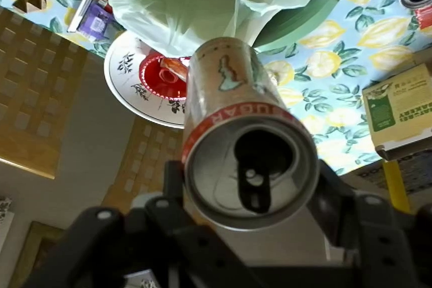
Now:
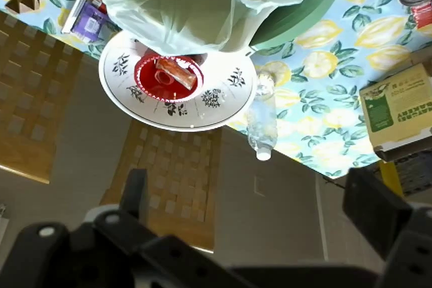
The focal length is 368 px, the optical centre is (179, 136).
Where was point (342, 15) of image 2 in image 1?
[345, 16]
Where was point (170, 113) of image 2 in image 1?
[174, 111]
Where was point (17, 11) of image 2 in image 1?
[24, 10]
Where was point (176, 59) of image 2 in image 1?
[180, 58]
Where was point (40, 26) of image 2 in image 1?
[47, 24]
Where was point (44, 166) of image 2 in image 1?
[49, 162]
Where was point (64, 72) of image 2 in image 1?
[70, 69]
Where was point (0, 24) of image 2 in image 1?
[7, 22]
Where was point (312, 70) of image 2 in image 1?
[315, 69]
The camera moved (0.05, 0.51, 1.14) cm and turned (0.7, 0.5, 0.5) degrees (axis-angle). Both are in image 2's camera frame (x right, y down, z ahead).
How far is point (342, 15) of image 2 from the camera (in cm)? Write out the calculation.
Same point in image 1: (345, 16)
Lens distortion: small
Corrected for the turn = (345, 16) rotated by (-0.7, -0.5, -0.5) degrees = (339, 20)
Shift in y = 20 - 15 = 5 px, too small to triangulate
Depth by eye ≈ 68.5 cm
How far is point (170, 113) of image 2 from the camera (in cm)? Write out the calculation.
Same point in image 1: (174, 111)
Lens distortion: small
Corrected for the turn = (174, 111) rotated by (-0.7, -0.5, -0.5) degrees = (171, 116)
Shift in y = 116 - 113 = 3 px, too small to triangulate
Depth by eye ≈ 89.0 cm
